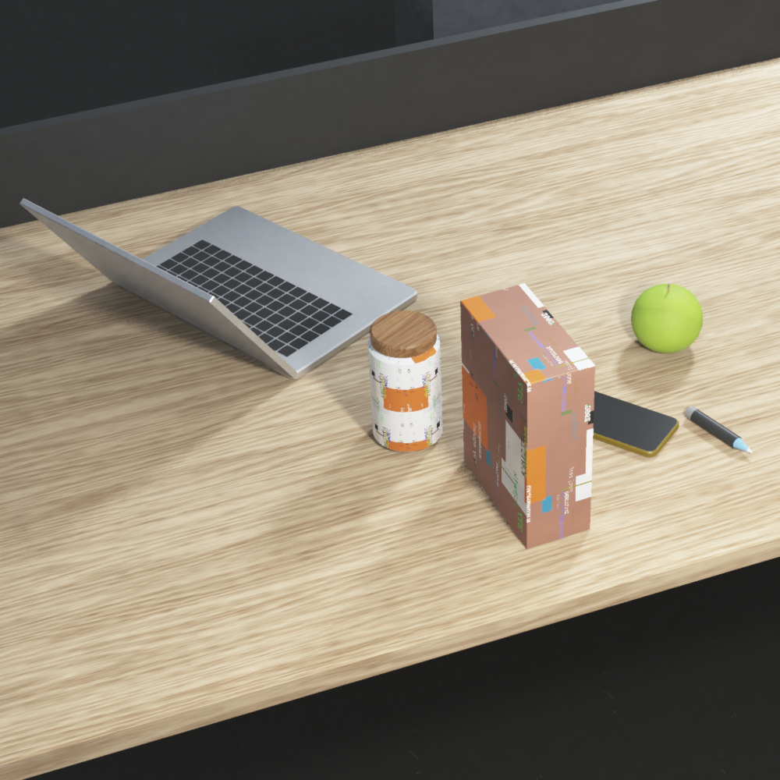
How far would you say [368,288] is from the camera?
7.406ft

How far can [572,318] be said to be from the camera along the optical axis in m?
2.209

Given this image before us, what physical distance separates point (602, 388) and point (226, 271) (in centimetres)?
51.0

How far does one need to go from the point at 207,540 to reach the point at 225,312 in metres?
0.250

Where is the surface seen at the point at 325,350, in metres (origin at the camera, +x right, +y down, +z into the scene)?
(-0.075, -0.046, 2.158)

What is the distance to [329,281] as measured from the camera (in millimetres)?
2272

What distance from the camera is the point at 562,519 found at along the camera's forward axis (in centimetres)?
188.3

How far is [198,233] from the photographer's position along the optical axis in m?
2.373

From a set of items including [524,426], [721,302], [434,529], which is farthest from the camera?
[721,302]

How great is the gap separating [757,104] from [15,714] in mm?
1419

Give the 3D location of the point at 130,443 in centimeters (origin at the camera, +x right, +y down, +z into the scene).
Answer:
(-28.8, 5.9, 205.4)

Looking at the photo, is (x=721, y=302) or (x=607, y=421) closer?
(x=607, y=421)

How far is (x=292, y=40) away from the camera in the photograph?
13.745 ft

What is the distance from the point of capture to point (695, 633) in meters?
2.643

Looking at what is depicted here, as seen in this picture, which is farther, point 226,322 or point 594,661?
point 594,661

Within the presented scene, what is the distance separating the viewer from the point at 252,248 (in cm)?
234.0

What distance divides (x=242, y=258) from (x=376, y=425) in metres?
0.406
